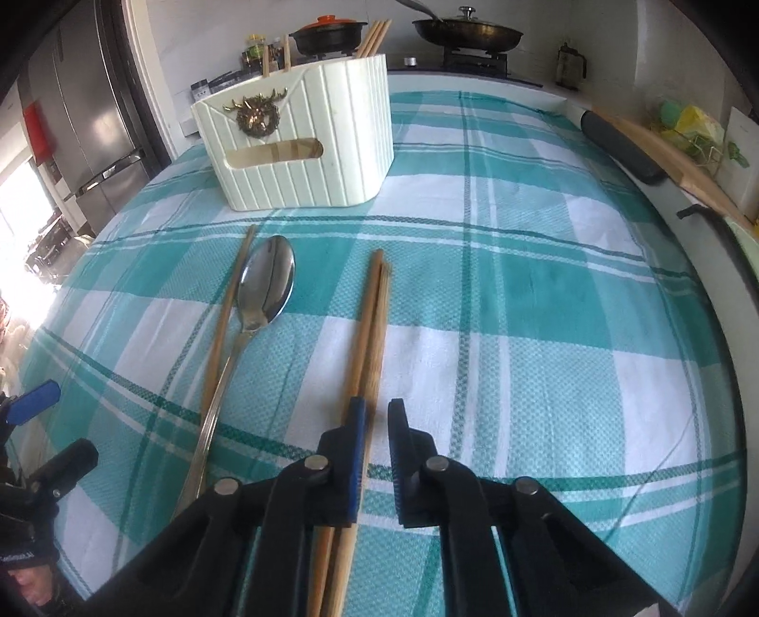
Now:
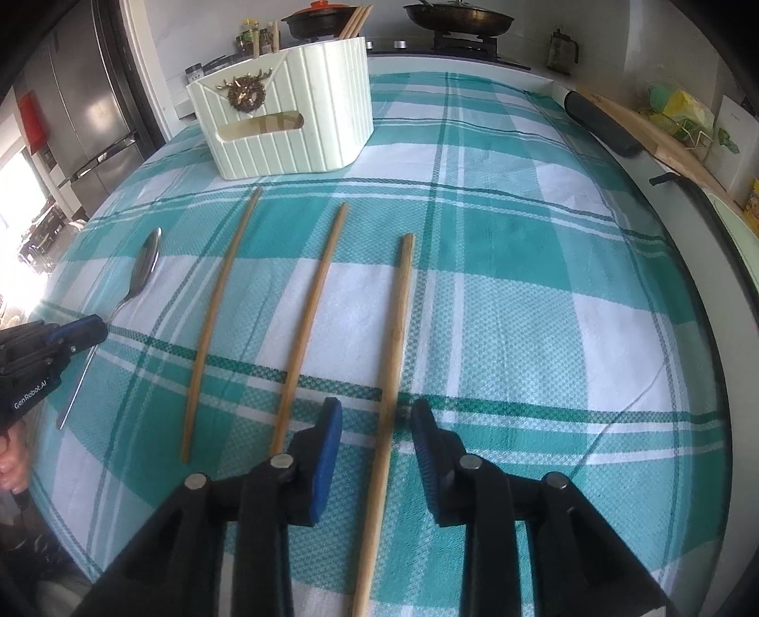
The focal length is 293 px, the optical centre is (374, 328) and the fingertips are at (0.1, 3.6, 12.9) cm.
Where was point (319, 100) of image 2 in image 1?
[340, 126]
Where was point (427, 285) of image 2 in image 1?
[471, 352]
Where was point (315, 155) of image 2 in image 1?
[335, 188]
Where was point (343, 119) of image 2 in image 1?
[366, 147]
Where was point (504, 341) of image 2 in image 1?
[551, 414]
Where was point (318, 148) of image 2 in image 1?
[339, 180]
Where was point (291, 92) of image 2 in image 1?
[308, 116]
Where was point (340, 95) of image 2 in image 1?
[363, 120]
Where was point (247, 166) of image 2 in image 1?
[259, 196]
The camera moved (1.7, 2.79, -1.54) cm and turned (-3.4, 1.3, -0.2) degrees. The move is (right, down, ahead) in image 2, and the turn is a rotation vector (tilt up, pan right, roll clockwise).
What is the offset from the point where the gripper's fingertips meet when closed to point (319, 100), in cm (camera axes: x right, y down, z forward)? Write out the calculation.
In image 1: (340, 126)
Lens distortion: too large to triangulate
Depth by eye ≈ 17.6 cm
Right of the camera ≈ -4.4 cm
Down from the camera ≈ -18.1 cm
From the fingertips = (right, down, depth) − fingertips = (-4.4, -18.1, 17.6) − (0.1, 3.6, 12.9) = (-4.5, -21.7, 4.7) cm
Between the fingers? no
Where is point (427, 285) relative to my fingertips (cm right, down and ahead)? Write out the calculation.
In image 1: (471, 352)
Lens distortion: small
Without the rotation = (471, 352) rotated by (3.4, -1.3, 0.2) degrees = (463, 335)
Disparity in y = 335 − 285 = 50 px
Pixels from centre = 335 − 328 = 7 px
Depth = (focal length × move down − pixels from centre × move ahead) ÷ disparity = (293 × 2.79 − 7 × (-1.54)) ÷ 50 = (817.47 − (-10.78)) ÷ 50 = 828.25 ÷ 50 = 16.6 cm
Right of the camera = (x − centre x) × depth ÷ focal length = (427 − 374) × 16.6 ÷ 293 = 3.0 cm
Down from the camera = (y − centre y) × depth ÷ focal length = (285 − 328) × 16.6 ÷ 293 = -2.4 cm
From the fingertips = (right, down, depth) − fingertips = (3.0, -2.4, 16.6) − (0.1, 3.6, 12.9) = (2.9, -6.0, 3.7) cm
Between the fingers? no
